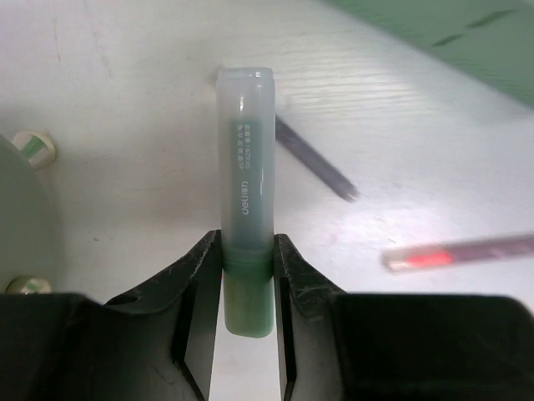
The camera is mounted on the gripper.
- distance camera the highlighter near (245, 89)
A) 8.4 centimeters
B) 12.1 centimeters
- B) 12.1 centimeters
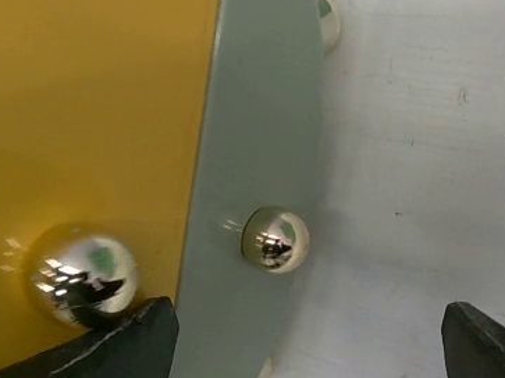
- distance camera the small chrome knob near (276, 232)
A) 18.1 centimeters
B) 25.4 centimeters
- A) 18.1 centimeters
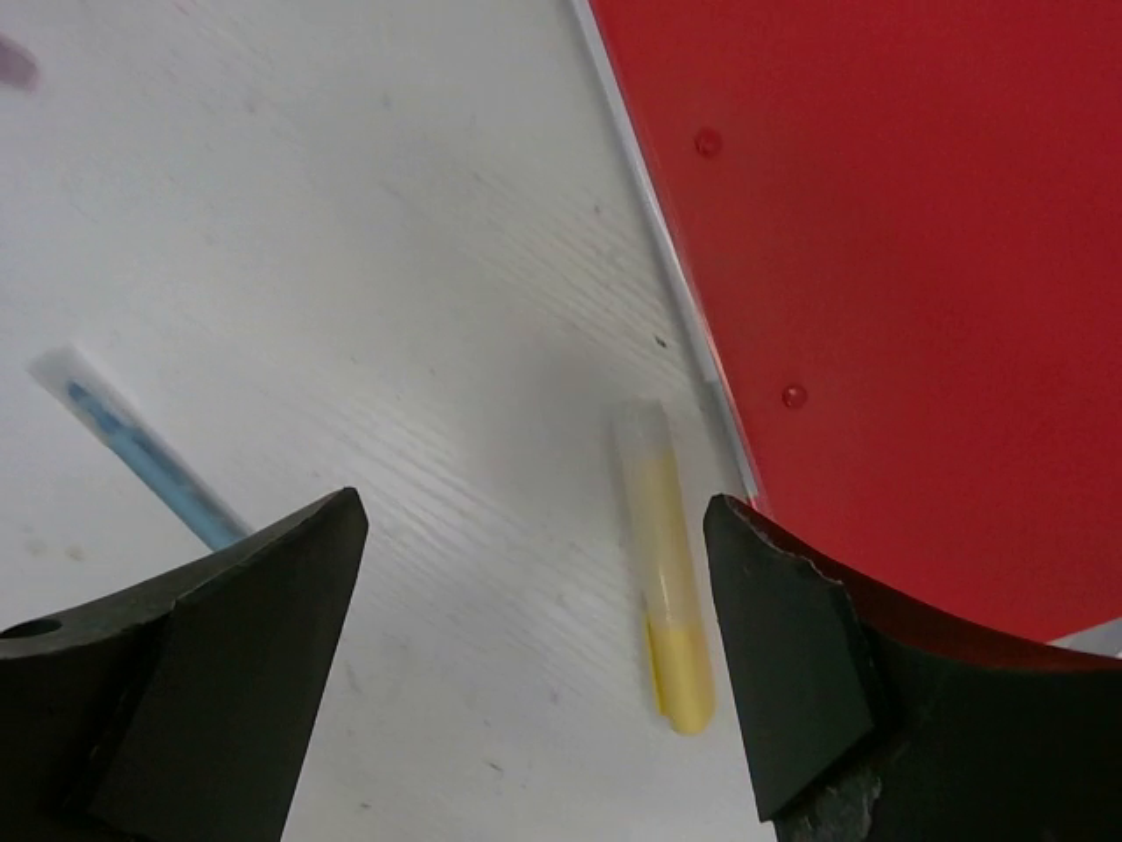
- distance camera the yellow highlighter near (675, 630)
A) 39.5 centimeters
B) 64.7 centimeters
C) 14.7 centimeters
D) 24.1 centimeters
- D) 24.1 centimeters
